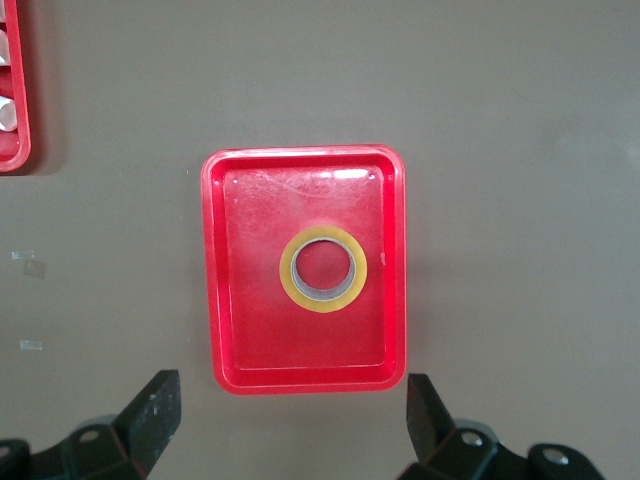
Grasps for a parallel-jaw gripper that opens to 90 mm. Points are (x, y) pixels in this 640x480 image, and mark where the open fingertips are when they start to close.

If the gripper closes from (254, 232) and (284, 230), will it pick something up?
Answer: No

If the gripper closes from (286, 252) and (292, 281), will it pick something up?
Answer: No

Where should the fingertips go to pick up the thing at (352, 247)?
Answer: [[274, 266], [304, 266]]

